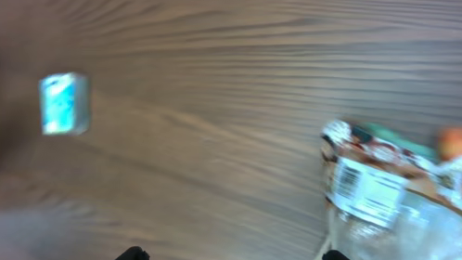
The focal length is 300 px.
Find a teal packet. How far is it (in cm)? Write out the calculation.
Pixel: (62, 86)
Edges: (63, 74), (65, 133)
Apparent size = √((65 − 63)² + (133 − 74)²) = 59 px
True size ≈ 7.7 cm
Distance = focal length × true size ÷ apparent size = 300 × 7.7 ÷ 59 = 39.2 cm
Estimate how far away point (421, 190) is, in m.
0.23
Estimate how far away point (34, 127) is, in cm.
45.4
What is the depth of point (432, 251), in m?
0.23
